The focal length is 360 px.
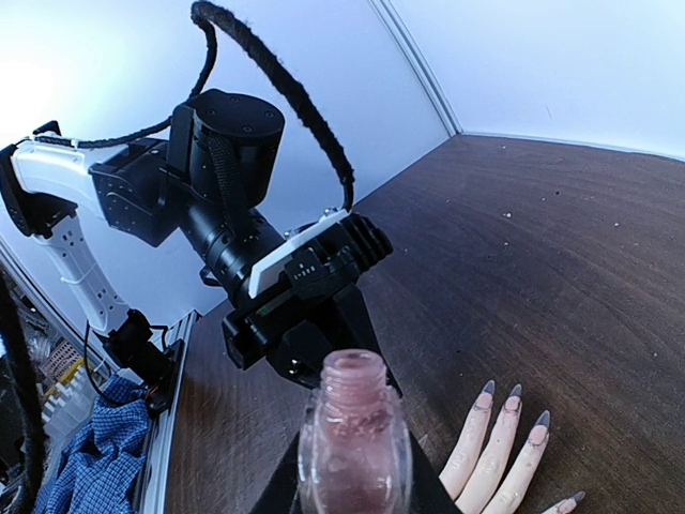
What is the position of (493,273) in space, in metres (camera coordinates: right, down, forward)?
(0.148, 0.019, 0.348)

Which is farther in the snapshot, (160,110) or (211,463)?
(160,110)

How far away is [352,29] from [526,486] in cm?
80.7

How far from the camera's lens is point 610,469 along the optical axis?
0.15 metres

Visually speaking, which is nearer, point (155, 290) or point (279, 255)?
point (279, 255)

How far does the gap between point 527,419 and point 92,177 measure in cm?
37.5

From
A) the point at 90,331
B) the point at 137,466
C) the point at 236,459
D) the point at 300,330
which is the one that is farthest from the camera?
the point at 90,331

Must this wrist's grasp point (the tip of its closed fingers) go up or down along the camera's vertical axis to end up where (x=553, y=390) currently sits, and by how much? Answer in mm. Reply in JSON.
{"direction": "down", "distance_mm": 40}

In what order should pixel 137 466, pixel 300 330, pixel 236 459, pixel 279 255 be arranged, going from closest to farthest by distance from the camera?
pixel 279 255 → pixel 300 330 → pixel 236 459 → pixel 137 466

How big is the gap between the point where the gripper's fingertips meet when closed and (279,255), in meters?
0.10

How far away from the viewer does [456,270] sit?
0.39 metres

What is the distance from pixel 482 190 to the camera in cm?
49.2

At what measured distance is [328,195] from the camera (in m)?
0.76

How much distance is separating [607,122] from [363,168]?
0.50 meters

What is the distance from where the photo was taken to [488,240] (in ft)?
1.29

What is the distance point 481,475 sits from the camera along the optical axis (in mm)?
175

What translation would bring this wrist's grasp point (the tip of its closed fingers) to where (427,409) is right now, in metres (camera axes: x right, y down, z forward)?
(0.062, 0.068, 0.174)

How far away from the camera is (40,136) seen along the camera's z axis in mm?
288

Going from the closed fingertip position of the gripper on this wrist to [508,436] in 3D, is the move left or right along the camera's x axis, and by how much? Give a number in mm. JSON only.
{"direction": "right", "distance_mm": 95}

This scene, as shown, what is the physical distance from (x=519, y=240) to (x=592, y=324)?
0.479ft

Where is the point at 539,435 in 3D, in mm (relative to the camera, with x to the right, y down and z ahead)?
(112, 105, 173)

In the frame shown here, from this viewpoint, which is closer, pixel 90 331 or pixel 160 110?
pixel 160 110

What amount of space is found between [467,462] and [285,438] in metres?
0.20

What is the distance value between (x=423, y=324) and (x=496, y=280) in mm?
85

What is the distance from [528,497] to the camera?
0.546 feet

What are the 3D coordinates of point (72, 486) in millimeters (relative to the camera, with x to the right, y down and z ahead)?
(-413, 348, 356)

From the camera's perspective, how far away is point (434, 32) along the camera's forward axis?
611mm
